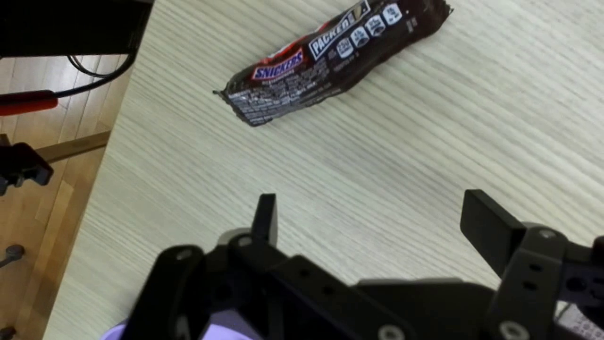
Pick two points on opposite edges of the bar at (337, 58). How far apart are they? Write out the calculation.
True size ≈ 3.6 cm
Endpoints: (319, 27), (353, 86)
Apparent size = √((353 - 319)² + (86 - 27)²) = 68 px
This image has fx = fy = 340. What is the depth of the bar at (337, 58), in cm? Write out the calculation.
Depth = focal length · true size / apparent size = 340 · 3.6 / 68 = 18.0 cm
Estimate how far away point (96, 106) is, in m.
1.172
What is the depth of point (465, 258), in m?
0.216
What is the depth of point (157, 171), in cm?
25.6
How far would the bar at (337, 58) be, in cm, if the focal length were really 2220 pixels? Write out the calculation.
Depth = focal length · true size / apparent size = 2220 · 3.6 / 68 = 117.5 cm
